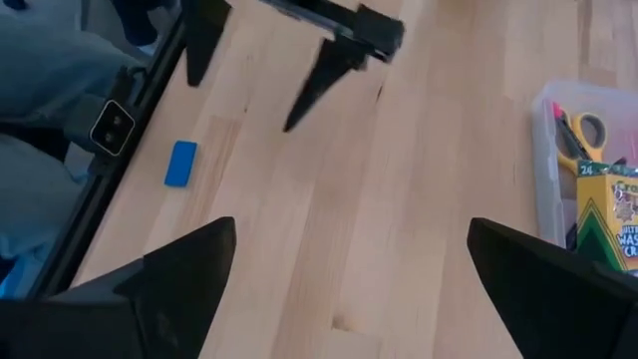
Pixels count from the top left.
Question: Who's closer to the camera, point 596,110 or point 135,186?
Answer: point 135,186

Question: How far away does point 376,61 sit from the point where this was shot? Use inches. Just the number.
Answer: 15.3

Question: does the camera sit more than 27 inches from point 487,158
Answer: No.

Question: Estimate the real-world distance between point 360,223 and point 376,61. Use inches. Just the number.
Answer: 7.9

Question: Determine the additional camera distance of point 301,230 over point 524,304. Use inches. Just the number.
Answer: 9.4

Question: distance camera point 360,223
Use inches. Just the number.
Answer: 12.8

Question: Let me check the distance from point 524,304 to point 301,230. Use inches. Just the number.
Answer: 9.8

